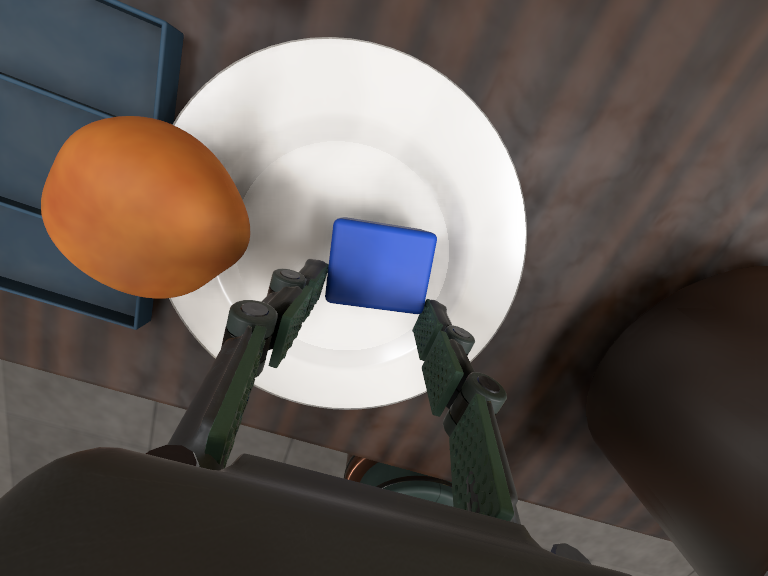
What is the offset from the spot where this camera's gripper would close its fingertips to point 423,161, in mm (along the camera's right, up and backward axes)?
(35, 102, -42)

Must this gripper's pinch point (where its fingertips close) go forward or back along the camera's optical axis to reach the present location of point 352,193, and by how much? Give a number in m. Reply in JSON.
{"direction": "forward", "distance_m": 0.055}

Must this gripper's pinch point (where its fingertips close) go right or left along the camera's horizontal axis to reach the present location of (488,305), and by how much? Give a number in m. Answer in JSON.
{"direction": "right", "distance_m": 0.092}

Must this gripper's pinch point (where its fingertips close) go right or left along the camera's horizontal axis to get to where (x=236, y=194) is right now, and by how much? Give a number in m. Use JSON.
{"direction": "left", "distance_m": 0.073}

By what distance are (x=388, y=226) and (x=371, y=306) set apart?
0.155ft

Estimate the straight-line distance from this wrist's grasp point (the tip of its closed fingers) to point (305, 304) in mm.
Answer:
48

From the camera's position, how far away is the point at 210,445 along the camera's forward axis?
0.063 metres

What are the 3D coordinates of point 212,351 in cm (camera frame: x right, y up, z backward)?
(-14.6, -5.4, -25.8)

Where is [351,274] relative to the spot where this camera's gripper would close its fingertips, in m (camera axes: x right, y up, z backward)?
(-0.012, 0.022, -0.003)

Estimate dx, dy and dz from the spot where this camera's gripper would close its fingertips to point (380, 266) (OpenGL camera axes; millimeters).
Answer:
(5, 26, -3)

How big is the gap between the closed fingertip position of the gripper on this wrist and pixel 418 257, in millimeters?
41

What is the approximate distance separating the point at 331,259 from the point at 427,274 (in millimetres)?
56

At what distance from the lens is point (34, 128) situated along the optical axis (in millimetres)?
209

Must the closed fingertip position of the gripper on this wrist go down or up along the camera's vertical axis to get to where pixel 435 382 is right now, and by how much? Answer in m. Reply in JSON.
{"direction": "down", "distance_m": 0.029}

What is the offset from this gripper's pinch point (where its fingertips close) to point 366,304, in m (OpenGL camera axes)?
(-0.003, 0.004, -0.009)

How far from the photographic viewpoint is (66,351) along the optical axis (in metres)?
0.279

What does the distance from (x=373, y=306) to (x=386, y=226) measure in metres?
0.047

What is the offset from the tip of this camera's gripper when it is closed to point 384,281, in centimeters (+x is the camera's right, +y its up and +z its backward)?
(0.7, 1.8, -0.6)

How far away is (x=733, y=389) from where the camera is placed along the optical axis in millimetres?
186

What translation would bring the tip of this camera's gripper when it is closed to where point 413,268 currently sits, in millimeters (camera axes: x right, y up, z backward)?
(24, 25, -5)
